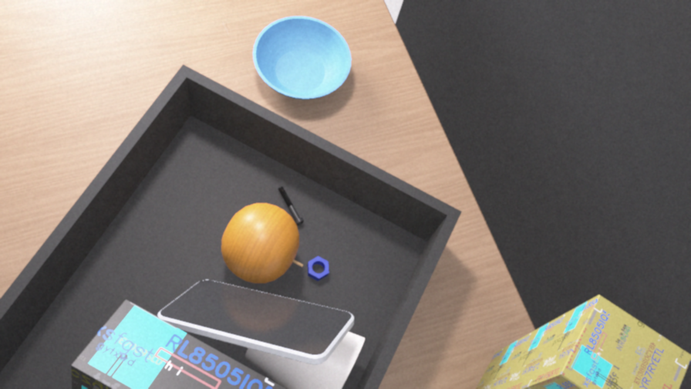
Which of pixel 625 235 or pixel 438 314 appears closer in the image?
pixel 438 314

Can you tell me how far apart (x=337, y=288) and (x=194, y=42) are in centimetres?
31.8

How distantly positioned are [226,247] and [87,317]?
0.143 meters

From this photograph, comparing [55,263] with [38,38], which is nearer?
[55,263]

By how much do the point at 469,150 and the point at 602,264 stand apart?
38.8 centimetres

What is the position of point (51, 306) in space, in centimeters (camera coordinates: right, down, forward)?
(-26.5, 10.1, 61.4)

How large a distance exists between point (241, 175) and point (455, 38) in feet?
2.269

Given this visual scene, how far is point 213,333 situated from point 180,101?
24.5cm

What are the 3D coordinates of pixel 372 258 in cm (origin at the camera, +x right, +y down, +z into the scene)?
(2.7, 6.4, 67.9)

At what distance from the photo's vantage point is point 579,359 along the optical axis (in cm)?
45.2

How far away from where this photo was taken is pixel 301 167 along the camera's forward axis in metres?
0.692

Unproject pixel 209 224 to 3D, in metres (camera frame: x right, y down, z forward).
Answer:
(-0.133, 0.030, 0.668)

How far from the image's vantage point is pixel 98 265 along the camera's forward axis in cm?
63.6

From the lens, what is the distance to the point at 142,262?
64.3 centimetres

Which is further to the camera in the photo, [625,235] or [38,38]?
[625,235]

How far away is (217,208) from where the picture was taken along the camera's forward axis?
2.218ft

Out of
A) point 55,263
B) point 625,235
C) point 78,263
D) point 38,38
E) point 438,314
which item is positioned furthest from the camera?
point 625,235

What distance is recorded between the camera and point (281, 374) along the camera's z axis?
0.568 metres

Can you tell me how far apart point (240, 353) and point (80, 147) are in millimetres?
264

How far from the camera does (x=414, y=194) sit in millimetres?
634

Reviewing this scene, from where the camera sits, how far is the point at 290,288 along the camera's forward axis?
65.4 centimetres

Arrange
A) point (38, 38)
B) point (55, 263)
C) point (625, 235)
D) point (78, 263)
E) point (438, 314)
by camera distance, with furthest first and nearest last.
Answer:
point (625, 235) > point (38, 38) > point (438, 314) > point (78, 263) > point (55, 263)

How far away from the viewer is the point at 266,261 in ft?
1.957
